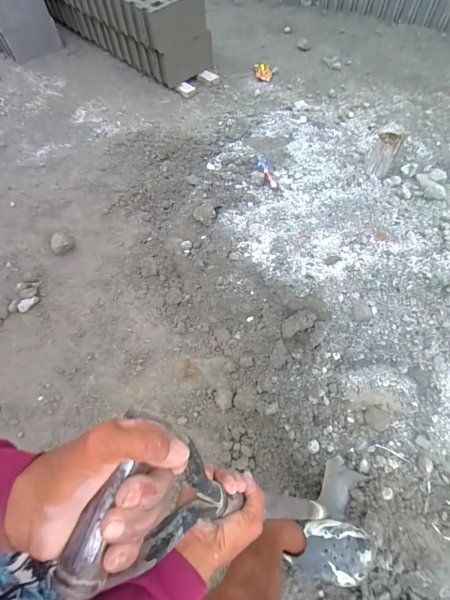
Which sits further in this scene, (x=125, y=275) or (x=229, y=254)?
(x=125, y=275)

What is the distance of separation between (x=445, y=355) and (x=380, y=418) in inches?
13.12

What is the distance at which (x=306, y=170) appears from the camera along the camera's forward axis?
1.499 metres

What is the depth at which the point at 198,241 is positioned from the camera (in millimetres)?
1318

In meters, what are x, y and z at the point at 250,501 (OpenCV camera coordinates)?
(0.030, 0.238, 0.366)

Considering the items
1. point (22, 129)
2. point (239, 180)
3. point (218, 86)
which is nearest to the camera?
point (239, 180)

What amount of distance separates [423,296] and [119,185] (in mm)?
1615

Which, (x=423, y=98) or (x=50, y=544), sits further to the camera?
(x=423, y=98)

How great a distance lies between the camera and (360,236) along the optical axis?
118.6cm

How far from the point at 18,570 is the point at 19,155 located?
2.341 meters

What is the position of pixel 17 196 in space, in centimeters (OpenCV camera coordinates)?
(-118.4, -59.3, 176.9)

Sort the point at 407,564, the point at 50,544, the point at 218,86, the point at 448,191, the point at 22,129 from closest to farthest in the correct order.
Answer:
the point at 50,544, the point at 407,564, the point at 448,191, the point at 22,129, the point at 218,86

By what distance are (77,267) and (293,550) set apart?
137.9cm

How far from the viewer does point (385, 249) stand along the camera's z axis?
1140 mm

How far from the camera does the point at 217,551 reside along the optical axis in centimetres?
31.7

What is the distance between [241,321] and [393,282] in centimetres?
55.7

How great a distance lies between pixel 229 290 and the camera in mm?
1170

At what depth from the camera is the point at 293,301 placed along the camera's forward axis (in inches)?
42.76

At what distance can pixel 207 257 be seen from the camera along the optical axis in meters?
1.235

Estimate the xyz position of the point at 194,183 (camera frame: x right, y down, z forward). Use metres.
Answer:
(-0.145, -0.548, 1.460)

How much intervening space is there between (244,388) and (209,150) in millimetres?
1369

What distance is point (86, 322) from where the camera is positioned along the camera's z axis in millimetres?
1323

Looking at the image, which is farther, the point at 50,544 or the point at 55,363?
the point at 55,363
